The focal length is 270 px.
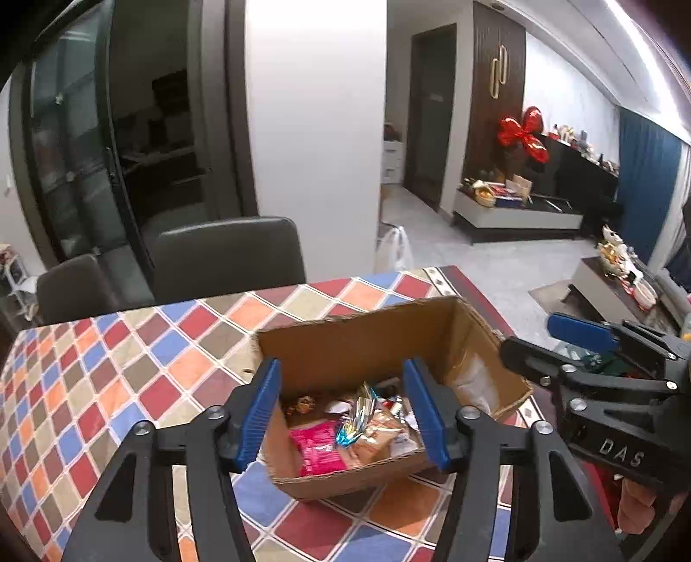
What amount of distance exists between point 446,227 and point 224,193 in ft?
6.410

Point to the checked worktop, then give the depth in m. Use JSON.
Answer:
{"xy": [129, 367], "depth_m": 0.356}

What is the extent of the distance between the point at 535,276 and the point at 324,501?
227.5 cm

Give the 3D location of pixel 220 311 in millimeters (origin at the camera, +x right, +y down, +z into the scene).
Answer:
(-233, 34, 472)

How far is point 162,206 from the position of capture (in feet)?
8.407

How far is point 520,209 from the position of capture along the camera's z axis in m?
1.908

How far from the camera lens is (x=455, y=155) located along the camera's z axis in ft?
6.691

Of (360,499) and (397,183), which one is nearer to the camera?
(360,499)

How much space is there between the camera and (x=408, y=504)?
23.1 cm

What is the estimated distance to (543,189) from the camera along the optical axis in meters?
2.136

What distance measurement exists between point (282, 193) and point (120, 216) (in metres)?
0.926

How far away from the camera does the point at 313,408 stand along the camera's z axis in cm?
31.6

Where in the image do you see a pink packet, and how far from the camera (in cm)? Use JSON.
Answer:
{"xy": [317, 449], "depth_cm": 26.1}

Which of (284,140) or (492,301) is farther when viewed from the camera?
(492,301)

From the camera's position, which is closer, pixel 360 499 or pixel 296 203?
pixel 360 499

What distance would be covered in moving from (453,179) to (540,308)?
1398 mm

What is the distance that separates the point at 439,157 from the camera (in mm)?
2414

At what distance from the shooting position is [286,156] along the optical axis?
3.362ft

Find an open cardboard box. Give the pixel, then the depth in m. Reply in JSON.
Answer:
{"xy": [389, 346], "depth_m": 0.305}

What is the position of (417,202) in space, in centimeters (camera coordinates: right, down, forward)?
(86.1, -104.8, 281.8)
